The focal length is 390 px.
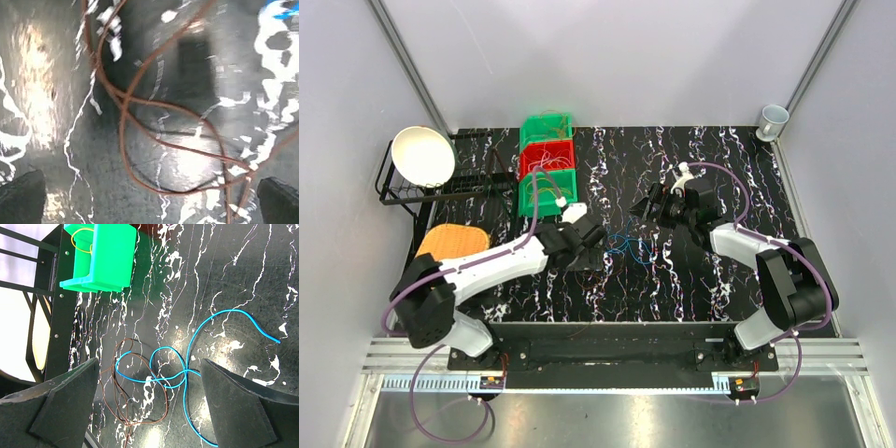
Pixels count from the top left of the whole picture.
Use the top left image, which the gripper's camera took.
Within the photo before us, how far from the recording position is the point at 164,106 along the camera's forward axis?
0.720ft

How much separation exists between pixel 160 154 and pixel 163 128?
0.63 inches

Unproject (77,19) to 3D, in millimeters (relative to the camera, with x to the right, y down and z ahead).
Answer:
(-38, -48, 206)

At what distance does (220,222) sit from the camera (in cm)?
23.9

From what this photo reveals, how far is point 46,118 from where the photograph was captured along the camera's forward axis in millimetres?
219

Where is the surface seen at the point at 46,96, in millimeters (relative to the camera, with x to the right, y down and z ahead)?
(-57, -9, 216)

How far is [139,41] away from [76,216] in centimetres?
11.2

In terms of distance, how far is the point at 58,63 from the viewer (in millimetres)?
211

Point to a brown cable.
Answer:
(231, 176)

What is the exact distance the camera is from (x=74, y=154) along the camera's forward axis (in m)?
0.23

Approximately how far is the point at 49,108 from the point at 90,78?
0.03 m

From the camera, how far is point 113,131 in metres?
0.22

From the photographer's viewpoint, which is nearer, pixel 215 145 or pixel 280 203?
pixel 280 203

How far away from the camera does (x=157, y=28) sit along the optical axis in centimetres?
20.9

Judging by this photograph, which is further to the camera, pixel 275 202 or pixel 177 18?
pixel 177 18

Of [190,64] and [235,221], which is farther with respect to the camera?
[235,221]

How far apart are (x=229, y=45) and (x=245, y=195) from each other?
9.2 cm

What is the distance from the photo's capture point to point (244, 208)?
0.24 m
